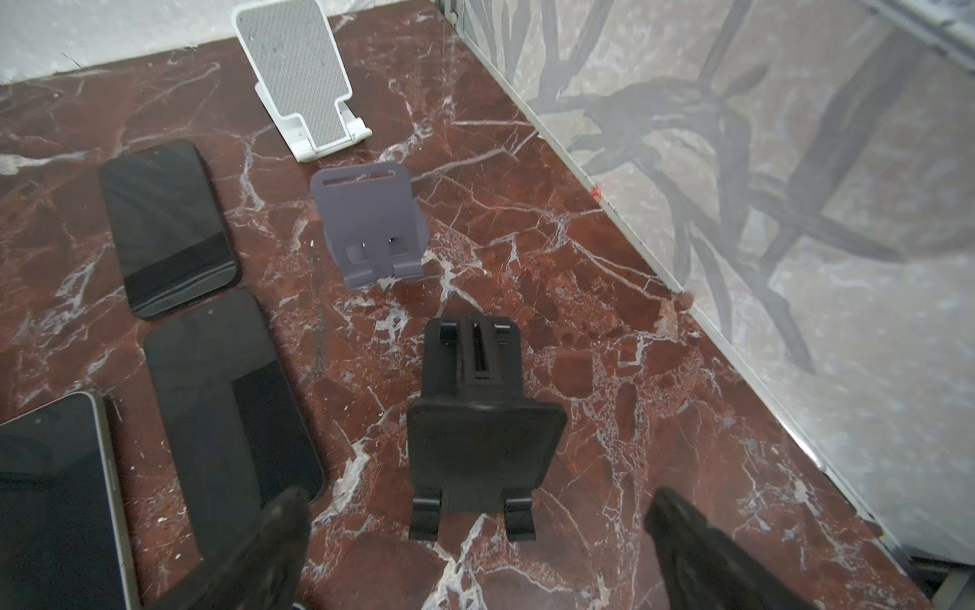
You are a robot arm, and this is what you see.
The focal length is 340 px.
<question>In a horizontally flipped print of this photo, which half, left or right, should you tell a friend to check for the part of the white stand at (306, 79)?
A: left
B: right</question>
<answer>B</answer>
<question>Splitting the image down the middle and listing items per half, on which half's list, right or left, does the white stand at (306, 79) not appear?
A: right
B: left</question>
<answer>A</answer>
